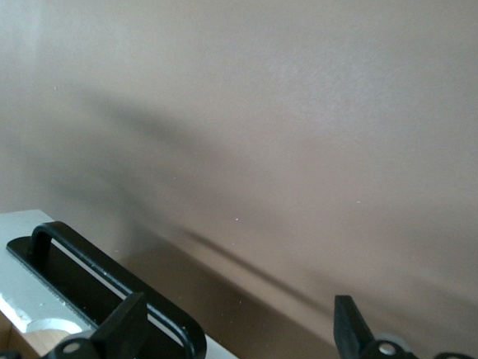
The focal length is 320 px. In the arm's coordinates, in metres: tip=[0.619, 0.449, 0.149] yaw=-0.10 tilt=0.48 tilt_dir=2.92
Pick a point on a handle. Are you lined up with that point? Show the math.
Handle: pixel (124, 275)
Going straight down, the gripper lands at: (324, 240)
Offset right in the image ≈ -0.091 m
Offset up in the image ≈ 0.001 m
Image right, in the arm's axes = (cos(yaw), sin(yaw)) = (cos(-0.10), sin(-0.10)) = (0.995, -0.100)
Image up, in the arm's axes = (-sin(yaw), cos(yaw)) = (0.100, 0.995)
Move = offset right × image right + offset up × image up = -0.091 × (0.995, -0.100) + 0.001 × (0.100, 0.995) = (-0.090, 0.010) m
Target = tip + move = (0.619, 0.449) + (-0.090, 0.010) = (0.529, 0.459) m
Distance to move = √((-0.090)² + 0.010²) = 0.091 m
Lined up (within 0.02 m)? 0.091 ≥ 0.02, so no
